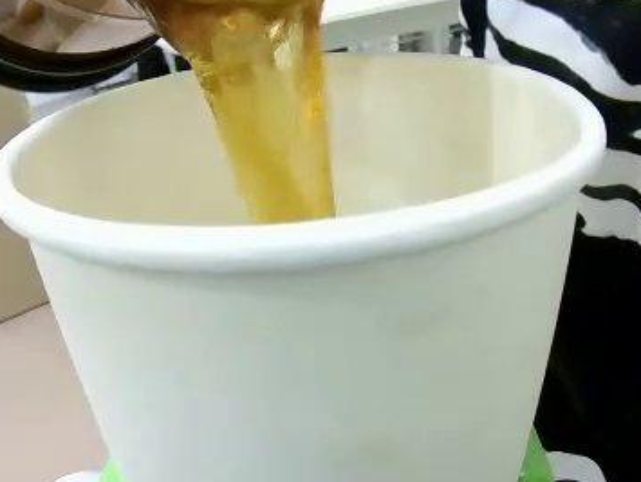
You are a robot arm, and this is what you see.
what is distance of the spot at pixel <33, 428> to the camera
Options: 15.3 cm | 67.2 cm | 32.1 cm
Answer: 32.1 cm
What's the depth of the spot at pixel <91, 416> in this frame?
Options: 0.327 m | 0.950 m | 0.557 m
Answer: 0.327 m
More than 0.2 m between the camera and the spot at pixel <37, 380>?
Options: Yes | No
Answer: Yes
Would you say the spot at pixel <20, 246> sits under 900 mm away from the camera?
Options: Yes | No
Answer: Yes
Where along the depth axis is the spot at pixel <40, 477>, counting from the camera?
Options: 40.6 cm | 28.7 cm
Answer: 28.7 cm
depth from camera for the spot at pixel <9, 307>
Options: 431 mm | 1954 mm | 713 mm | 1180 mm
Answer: 431 mm
